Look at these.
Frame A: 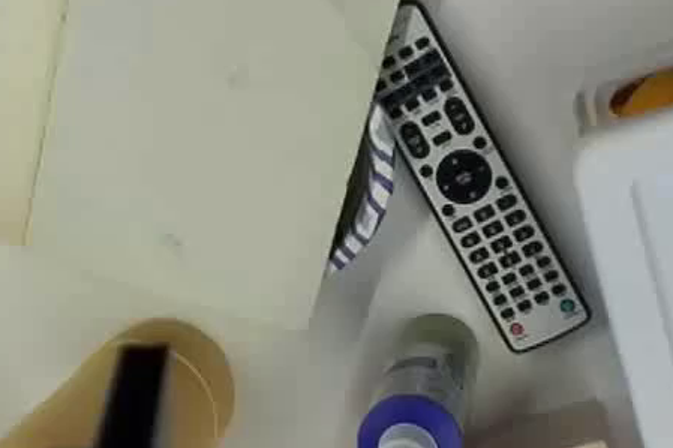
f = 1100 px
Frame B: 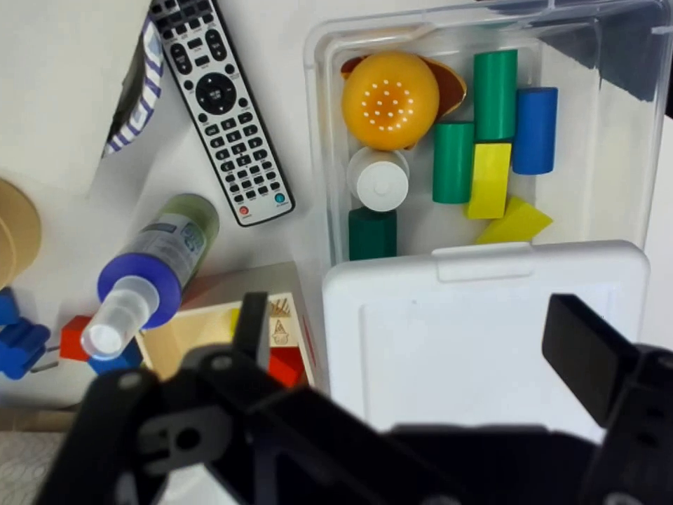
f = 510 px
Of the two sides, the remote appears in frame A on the right.
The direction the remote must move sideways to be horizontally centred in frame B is right.
